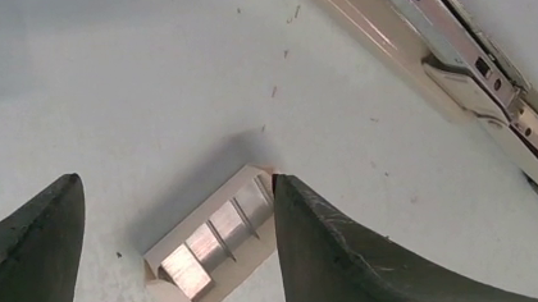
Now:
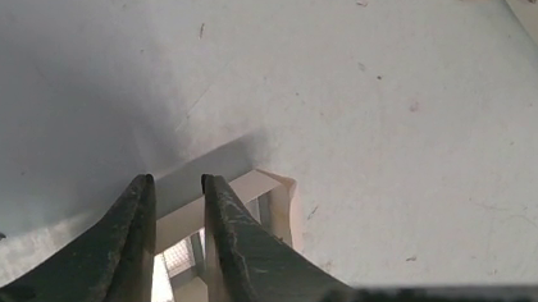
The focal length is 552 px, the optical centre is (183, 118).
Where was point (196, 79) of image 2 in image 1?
[256, 162]
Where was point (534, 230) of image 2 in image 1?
out of view
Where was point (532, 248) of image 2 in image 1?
out of view
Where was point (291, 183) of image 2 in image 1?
hidden
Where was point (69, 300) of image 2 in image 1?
on the gripper
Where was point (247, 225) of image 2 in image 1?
on the gripper
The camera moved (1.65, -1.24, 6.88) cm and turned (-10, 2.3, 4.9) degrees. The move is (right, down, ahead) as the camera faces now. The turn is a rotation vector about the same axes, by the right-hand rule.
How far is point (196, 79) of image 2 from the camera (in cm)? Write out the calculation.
Match in image 1: (256, 162)
Lens distortion: small
Corrected for the turn = (256, 162) rotated by (10, -2.3, -4.9) degrees = (233, 60)
Disparity in x = 233 - 196 = 37 px
Pixels from centre = 233 - 183 = 50 px
Depth = (focal length × move right - pixels from centre × move ahead) / disparity = (552 × 1.65 - 50 × 6.88) / 37 = (910.8 - 344) / 37 = 566.8 / 37 = 15.3 cm
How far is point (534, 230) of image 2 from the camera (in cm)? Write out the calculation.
Match in image 1: out of view, so can't triangulate
Depth by eye ≈ 30.0 cm
